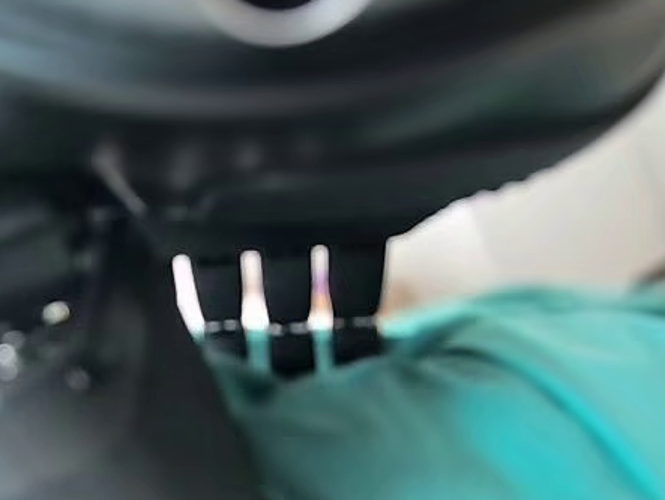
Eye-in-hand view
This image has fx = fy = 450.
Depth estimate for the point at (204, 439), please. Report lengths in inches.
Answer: 3
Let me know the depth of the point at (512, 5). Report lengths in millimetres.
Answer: 50
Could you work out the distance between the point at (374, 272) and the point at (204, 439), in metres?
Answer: 0.06
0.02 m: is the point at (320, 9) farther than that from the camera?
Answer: yes
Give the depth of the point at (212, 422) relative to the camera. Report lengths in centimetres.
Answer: 7
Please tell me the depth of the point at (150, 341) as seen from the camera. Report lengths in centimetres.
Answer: 6
